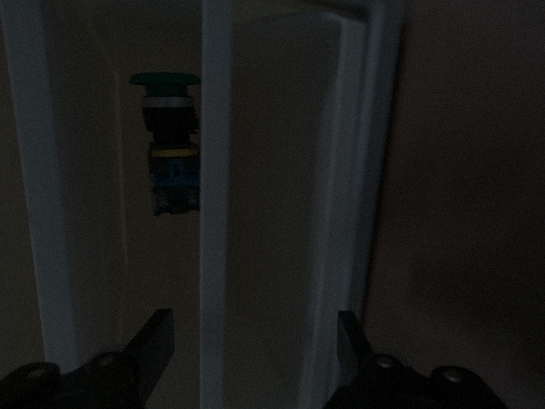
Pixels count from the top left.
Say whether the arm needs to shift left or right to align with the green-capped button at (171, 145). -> Left
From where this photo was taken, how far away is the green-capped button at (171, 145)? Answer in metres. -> 0.160 meters
